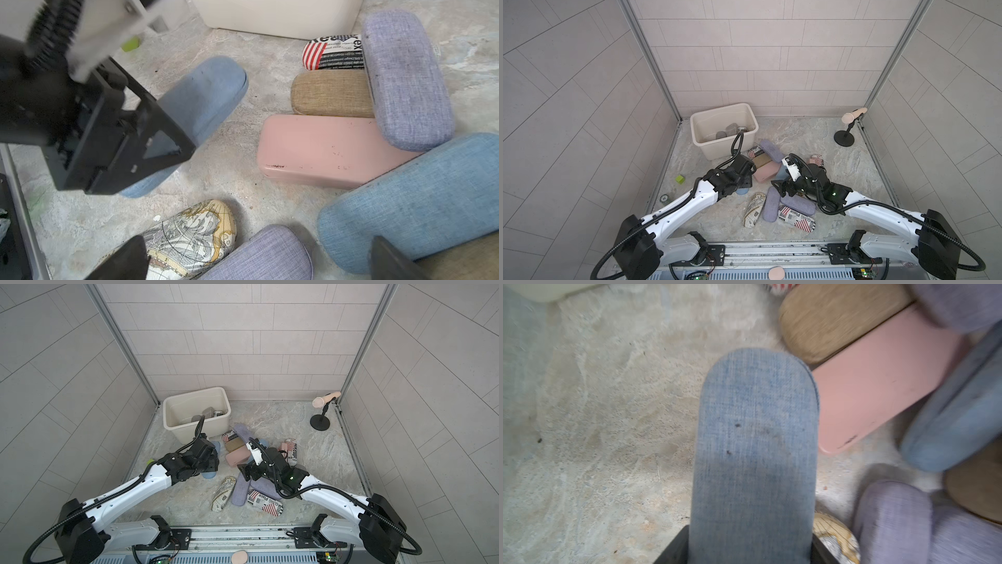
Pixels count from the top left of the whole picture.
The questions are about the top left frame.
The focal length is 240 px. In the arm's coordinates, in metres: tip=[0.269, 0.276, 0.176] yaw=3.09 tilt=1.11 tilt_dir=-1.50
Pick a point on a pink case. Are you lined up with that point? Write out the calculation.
Pink case: pixel (322, 150)
Spot straight below the gripper: (292, 275)
Gap right in the image ≈ 0.040 m
Gap up in the image ≈ 0.101 m
Image right, in the arm's axes = (cos(yaw), sin(yaw)) = (cos(3.09), sin(3.09)) = (-0.999, 0.052)
Image up, in the arm's axes = (-sin(yaw), cos(yaw)) = (-0.052, -0.999)
Move = gap right · image right + gap up · image up = 0.040 · (-0.999, 0.052) + 0.101 · (-0.052, -0.999) = (-0.045, -0.099) m
Goal = tip + move = (0.269, 0.276) + (-0.045, -0.099) = (0.224, 0.177) m
Distance to move = √((-0.045)² + (-0.099)²) = 0.109 m
Lined up (within 0.02 m)? 0.109 ≥ 0.02, so no
